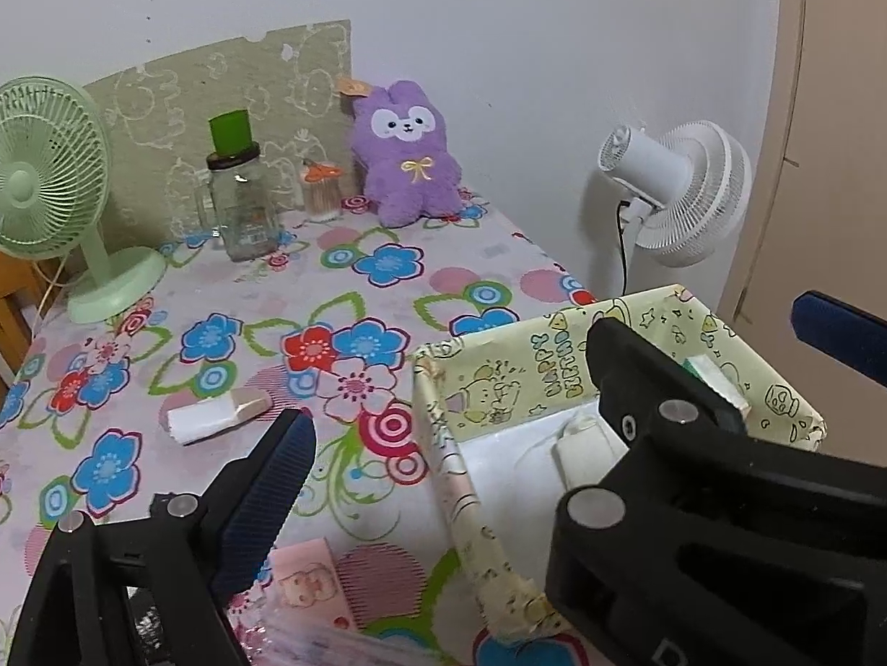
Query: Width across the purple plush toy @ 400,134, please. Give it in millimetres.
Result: 121
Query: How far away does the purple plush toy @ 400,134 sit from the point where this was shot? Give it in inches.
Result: 22.6
